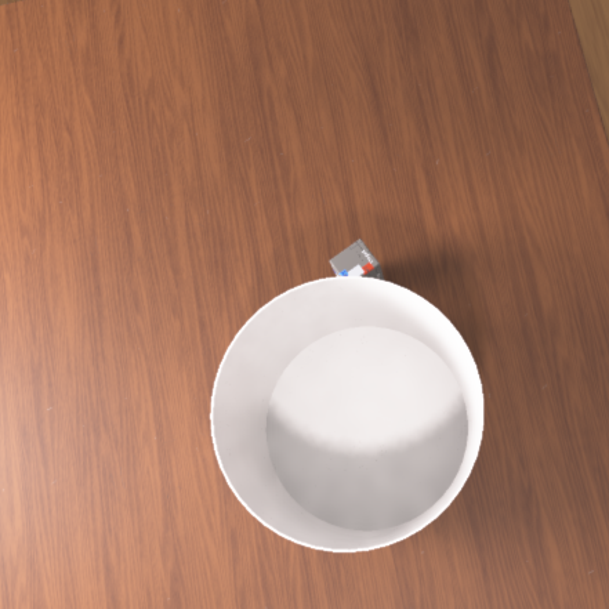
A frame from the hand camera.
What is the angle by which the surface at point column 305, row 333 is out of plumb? About 2°.
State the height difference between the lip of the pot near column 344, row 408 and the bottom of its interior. About 14.0 cm.
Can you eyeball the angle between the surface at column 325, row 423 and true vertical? About 90°.
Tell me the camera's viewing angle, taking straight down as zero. About 17°.
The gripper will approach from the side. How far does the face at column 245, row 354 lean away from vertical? About 1°.
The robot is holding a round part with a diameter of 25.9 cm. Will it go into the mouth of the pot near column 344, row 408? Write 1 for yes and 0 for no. 0
